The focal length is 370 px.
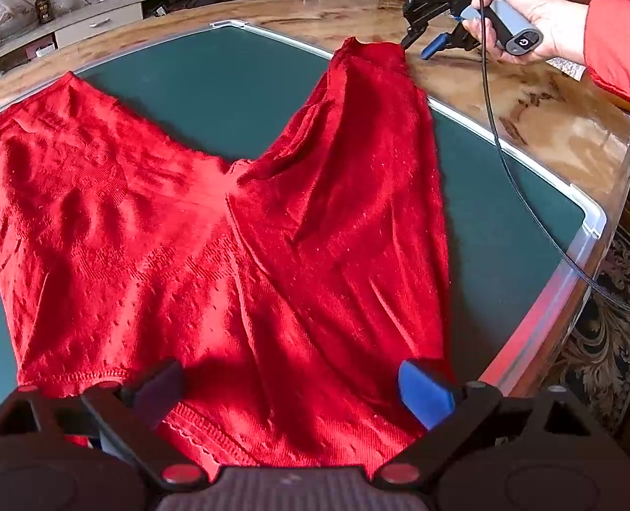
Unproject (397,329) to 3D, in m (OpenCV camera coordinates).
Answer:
(0.041, 0.036, 0.179)

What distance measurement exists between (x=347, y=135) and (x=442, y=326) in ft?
0.524

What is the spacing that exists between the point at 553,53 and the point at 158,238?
0.389 meters

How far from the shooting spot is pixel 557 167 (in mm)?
333

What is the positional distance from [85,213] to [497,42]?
40.4cm

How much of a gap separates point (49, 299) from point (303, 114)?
9.23 inches

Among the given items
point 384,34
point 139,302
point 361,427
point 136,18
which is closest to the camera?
point 361,427

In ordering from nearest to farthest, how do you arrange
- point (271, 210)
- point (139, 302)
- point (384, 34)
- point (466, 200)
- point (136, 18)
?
point (139, 302)
point (271, 210)
point (466, 200)
point (384, 34)
point (136, 18)

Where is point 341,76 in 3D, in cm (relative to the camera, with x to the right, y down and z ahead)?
(2.8, -17.5, 33.4)

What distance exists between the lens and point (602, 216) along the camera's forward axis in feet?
0.855

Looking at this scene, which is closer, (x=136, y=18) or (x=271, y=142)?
(x=271, y=142)

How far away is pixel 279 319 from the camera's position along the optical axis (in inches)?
6.82

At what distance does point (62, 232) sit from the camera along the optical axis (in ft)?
0.658

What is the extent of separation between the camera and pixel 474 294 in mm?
204

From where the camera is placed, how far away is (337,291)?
189mm

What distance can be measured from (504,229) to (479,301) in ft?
0.243

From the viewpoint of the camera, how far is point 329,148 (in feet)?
0.829

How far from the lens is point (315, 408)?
5.75 inches

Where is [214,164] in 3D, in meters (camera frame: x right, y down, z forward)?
(-0.068, -0.063, 0.245)

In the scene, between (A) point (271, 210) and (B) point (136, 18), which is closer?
(A) point (271, 210)

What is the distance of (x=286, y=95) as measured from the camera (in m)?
0.345

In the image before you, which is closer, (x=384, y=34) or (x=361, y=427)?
(x=361, y=427)

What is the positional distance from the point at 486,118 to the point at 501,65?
292 millimetres
